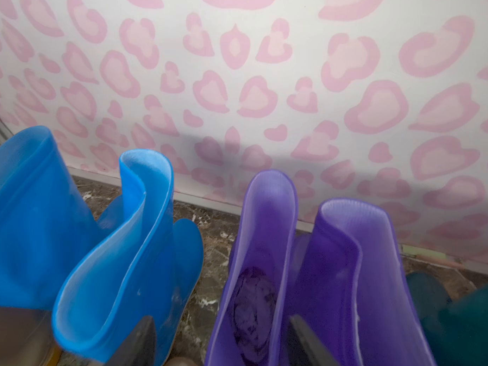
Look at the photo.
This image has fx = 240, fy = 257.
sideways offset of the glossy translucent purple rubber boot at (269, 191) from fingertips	right 4.4 cm
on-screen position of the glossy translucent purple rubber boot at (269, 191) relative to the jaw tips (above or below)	above
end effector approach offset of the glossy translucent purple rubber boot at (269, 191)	12.8 cm
